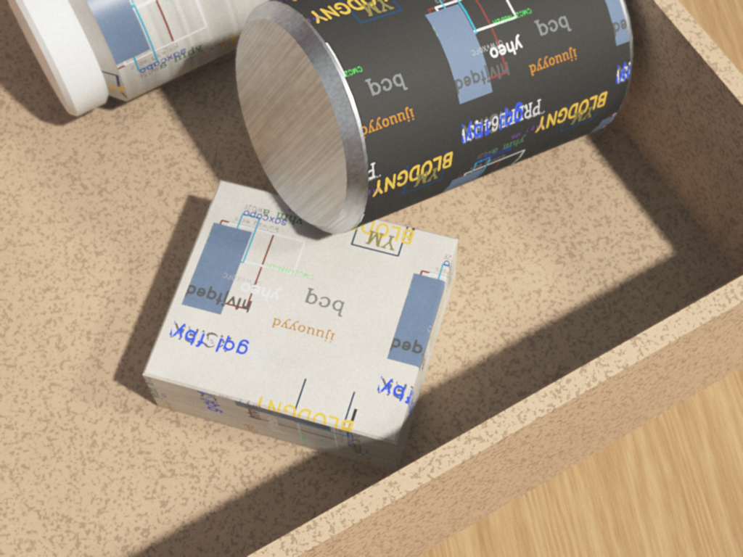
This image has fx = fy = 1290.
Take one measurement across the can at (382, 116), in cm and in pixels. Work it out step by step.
Actual span ≈ 12.2 cm
Opposite edges: (243, 116), (614, 116)
Apparent span = 614 − 243 = 371 px
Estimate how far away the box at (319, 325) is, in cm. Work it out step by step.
Actual span ≈ 8.4 cm
Opposite edges: (178, 286), (431, 356)
Apparent span = √((431 − 178)² + (356 − 286)²) = 263 px
Depth = focal length × actual span / apparent span = 1290 × 8.4 / 263 = 41.2 cm
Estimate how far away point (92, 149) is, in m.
0.469
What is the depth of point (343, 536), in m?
0.336
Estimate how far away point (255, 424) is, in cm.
41.0
